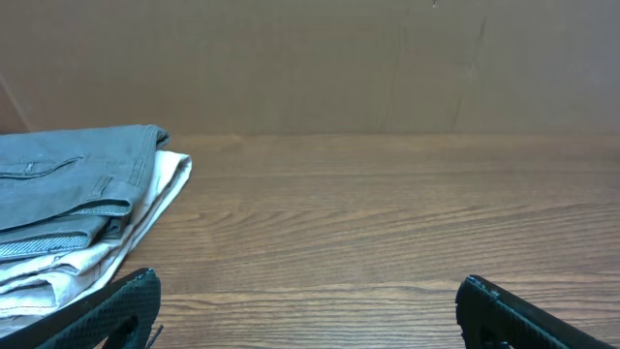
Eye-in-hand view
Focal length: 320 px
TCP lateral offset to the fabric at x=76, y=173: left by 24.1 centimetres
gripper advance to level with the fabric at x=76, y=173: 21.6 centimetres
